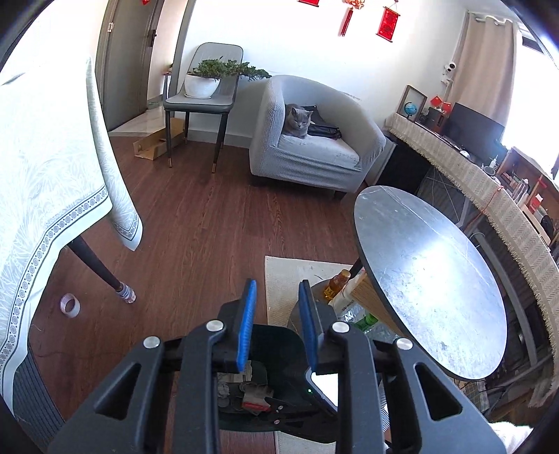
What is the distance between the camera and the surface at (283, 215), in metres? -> ~1.118 metres.
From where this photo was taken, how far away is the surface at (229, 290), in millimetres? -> ~743 millimetres.
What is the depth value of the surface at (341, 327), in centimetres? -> ~7.6 centimetres.
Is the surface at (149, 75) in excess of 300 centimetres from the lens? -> No.
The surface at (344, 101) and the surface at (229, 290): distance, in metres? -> ~1.359 metres.
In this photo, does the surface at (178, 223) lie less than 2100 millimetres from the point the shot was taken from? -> Yes.
